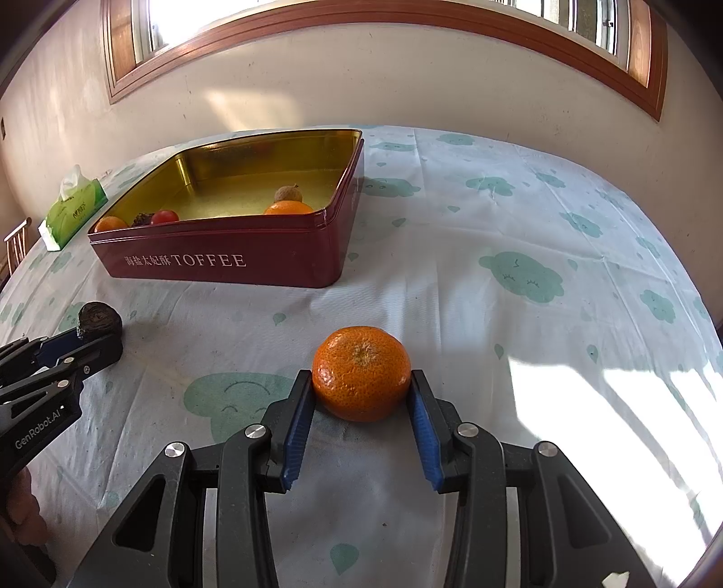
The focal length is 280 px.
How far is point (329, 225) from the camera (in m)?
0.14
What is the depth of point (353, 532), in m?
0.08
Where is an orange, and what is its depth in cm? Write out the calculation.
Pixel: (360, 368)
Opposite edges: (312, 374), (410, 374)
Size in the image = 410 - 312 = 98 px
True size: about 3.8 cm
Depth = focal length * true size / size in the image = 280 * 3.8 / 98 = 10.9 cm
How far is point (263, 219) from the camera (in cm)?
13.2
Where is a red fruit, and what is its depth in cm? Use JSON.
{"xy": [161, 217], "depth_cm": 19.3}
